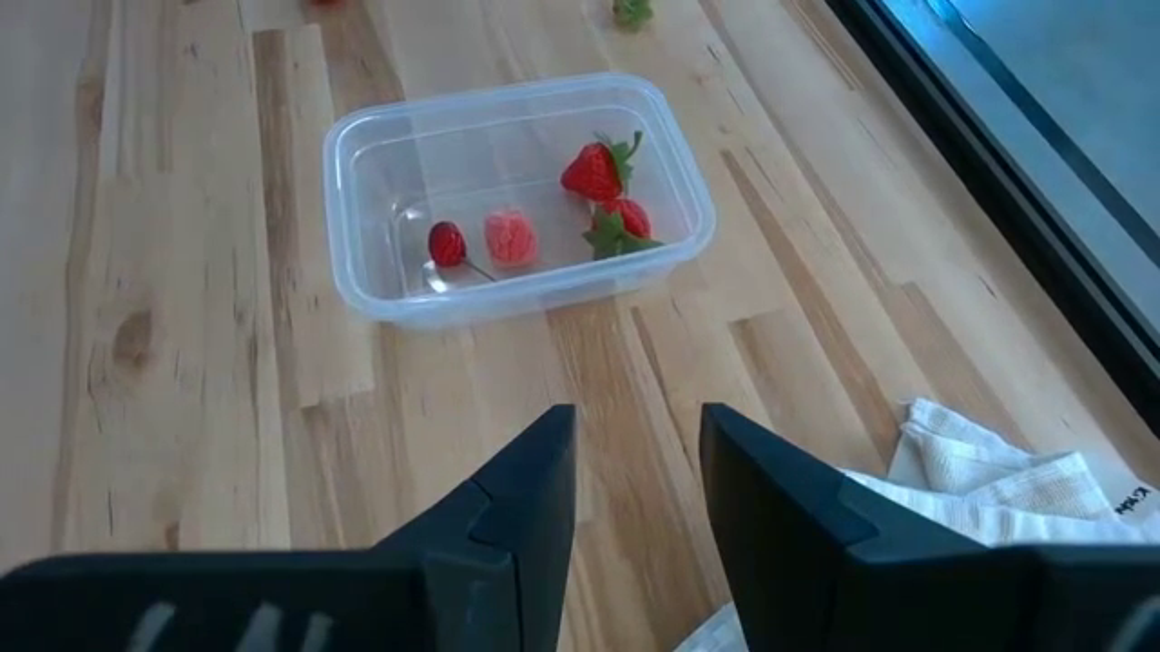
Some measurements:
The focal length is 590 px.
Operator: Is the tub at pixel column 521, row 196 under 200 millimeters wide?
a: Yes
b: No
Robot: a: Yes
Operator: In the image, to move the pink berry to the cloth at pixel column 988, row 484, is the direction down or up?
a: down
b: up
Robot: a: down
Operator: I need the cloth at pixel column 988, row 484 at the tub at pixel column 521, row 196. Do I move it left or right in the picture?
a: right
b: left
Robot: b: left
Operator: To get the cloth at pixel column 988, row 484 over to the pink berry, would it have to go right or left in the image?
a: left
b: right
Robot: a: left
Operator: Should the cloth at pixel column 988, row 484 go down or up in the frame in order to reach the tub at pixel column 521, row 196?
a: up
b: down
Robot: a: up
